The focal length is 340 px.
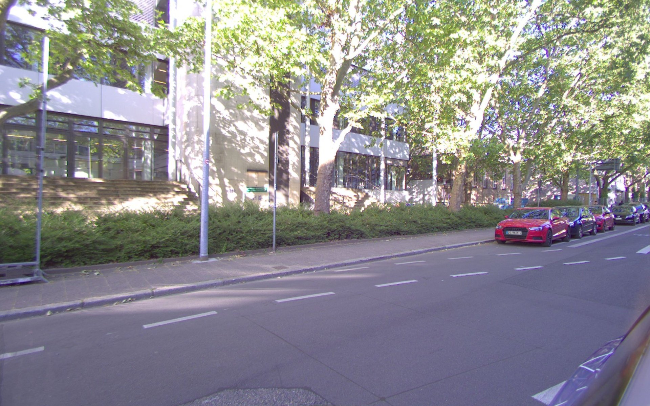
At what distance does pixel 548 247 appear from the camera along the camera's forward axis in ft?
37.5

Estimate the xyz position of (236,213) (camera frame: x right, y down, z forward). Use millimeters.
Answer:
(-2272, 367, 9099)

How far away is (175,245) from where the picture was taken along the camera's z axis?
7865 mm

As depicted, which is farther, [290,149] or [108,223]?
[290,149]

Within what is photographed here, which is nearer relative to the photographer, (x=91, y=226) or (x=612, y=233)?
(x=91, y=226)

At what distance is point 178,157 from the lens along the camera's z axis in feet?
56.4

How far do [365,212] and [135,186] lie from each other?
32.5 feet

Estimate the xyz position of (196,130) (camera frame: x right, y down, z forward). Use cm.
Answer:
(-609, -324, 1652)

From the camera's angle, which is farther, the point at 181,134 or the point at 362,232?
the point at 181,134

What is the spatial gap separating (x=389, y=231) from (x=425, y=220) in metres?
2.41

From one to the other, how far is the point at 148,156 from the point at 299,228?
14005 millimetres

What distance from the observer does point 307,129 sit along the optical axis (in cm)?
2148

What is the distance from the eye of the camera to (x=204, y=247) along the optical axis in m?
7.94

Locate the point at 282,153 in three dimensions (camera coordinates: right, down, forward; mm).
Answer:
(-2194, -2507, 19119)

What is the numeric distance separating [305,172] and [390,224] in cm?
934

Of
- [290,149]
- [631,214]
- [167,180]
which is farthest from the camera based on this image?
[631,214]

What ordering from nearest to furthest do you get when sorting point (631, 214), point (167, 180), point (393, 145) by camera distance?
point (167, 180) < point (631, 214) < point (393, 145)

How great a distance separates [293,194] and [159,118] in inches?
347

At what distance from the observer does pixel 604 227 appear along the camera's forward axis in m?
18.4

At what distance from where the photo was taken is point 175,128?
53.5 feet

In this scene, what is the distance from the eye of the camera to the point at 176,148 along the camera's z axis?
1757cm

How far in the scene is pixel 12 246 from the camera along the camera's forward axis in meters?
6.16

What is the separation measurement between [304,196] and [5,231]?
15.5 meters
